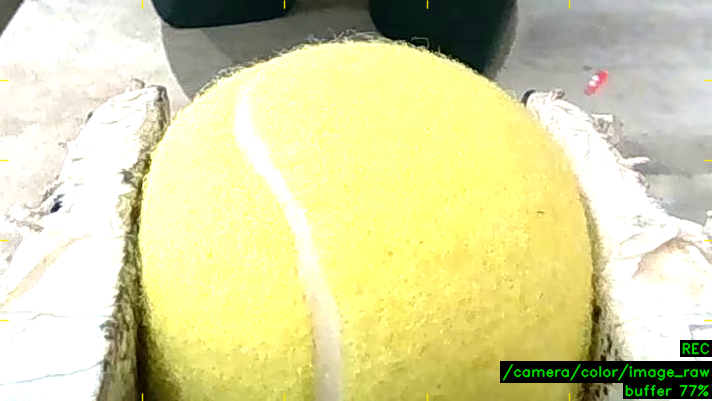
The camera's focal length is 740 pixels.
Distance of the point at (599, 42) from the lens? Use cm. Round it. 123 cm
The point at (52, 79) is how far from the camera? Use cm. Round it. 115 cm
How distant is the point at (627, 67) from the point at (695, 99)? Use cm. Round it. 11 cm
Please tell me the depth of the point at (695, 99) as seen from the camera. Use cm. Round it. 114 cm
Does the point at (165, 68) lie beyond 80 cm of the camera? Yes
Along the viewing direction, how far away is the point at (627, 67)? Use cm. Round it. 119 cm
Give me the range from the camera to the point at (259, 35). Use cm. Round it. 124 cm
